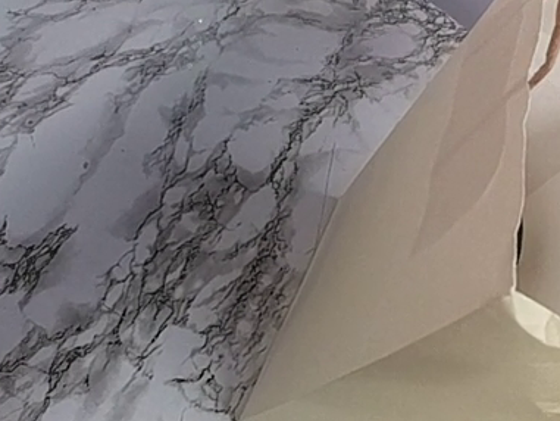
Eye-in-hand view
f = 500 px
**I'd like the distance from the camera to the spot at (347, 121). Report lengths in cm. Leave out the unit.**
47.6

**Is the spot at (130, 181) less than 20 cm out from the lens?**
No

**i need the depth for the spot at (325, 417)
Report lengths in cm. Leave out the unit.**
20.2

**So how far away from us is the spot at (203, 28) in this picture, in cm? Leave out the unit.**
48.9

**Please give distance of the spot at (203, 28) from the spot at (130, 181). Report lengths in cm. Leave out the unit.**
19.9

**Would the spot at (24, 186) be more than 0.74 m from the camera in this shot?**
No

